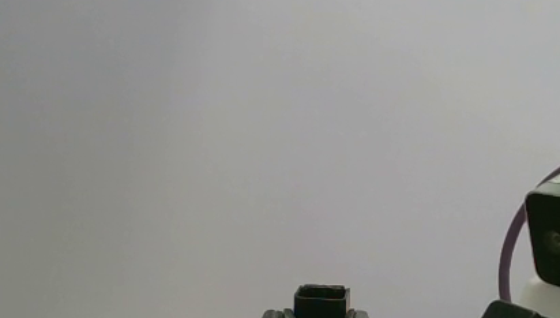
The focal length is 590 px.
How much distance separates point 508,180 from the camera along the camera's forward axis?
25.41 inches

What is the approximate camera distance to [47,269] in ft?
2.293

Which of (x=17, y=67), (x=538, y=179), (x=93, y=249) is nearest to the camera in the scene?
(x=538, y=179)

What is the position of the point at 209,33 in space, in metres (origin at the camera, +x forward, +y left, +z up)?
(0.713, 0.079, 0.142)

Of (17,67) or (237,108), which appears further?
(17,67)

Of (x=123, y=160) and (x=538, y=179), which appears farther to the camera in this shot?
(x=123, y=160)

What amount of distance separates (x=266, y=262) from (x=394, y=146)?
0.196 meters

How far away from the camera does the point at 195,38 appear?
714mm

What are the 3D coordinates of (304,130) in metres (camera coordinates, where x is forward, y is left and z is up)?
(0.681, -0.030, 0.031)

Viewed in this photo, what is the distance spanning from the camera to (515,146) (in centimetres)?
65.0

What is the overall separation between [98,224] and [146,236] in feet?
0.189

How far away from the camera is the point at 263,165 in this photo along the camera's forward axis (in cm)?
68.1

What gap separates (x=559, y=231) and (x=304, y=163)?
0.480 metres

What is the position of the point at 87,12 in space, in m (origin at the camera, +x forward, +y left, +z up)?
(0.737, 0.220, 0.167)

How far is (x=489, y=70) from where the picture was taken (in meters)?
0.667

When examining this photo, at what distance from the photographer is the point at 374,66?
68.3cm

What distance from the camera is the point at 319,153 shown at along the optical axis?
0.675 meters

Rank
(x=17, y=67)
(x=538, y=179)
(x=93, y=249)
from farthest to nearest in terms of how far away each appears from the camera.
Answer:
(x=17, y=67) > (x=93, y=249) > (x=538, y=179)

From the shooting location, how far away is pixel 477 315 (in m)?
0.628

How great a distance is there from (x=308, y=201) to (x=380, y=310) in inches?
5.80

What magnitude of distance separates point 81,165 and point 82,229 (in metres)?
0.074

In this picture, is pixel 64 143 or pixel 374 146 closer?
pixel 374 146

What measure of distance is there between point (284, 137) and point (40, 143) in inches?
11.18
